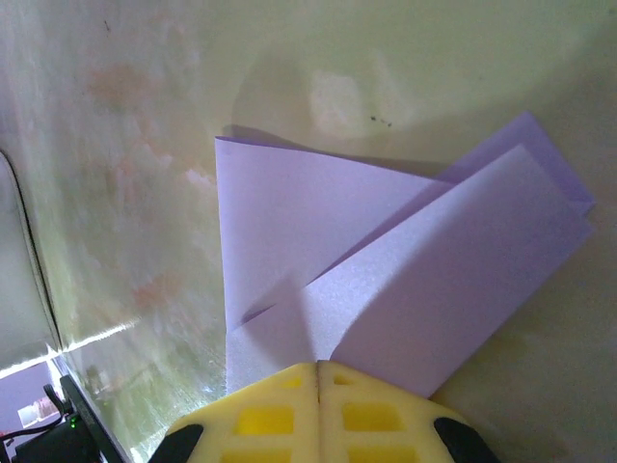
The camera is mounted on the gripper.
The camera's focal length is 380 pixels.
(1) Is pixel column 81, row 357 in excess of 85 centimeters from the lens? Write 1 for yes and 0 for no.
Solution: 0
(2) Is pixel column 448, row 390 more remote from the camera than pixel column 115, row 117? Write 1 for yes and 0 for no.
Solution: 0
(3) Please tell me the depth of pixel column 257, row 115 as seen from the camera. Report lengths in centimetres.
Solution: 8.8 centimeters.
